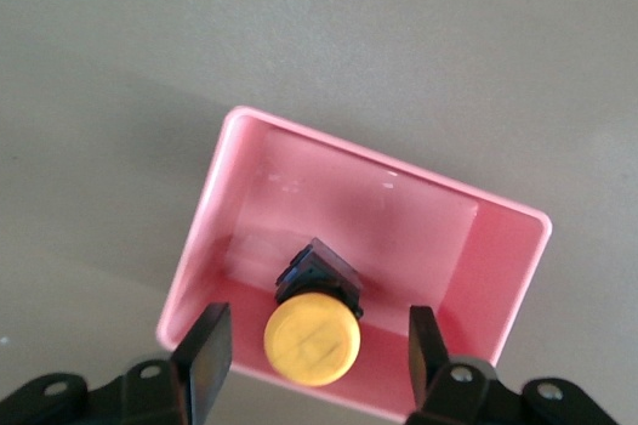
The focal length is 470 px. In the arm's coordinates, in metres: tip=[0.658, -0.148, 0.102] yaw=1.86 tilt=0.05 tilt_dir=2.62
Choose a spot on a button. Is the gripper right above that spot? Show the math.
Button: pixel (312, 339)
Spot straight below the gripper: (323, 298)
Error right in the picture ≈ -0.005 m
Error up in the picture ≈ -0.015 m
Picture right, in the arm's axes = (cos(yaw), sin(yaw)) = (cos(1.86), sin(1.86)) = (-0.285, 0.958)
Picture up, in the arm's axes = (-sin(yaw), cos(yaw)) = (-0.958, -0.285)
Move = error right · picture right + error up · picture up = -0.005 · (-0.285, 0.958) + (-0.015) · (-0.958, -0.285) = (0.016, -0.001) m
Goal = tip + move = (0.658, -0.148) + (0.016, -0.001) = (0.674, -0.149) m
Length of the move = √(0.016² + (-0.001)²) = 0.016 m
Lined up (within 0.02 m)? 0.016 < 0.02, so yes
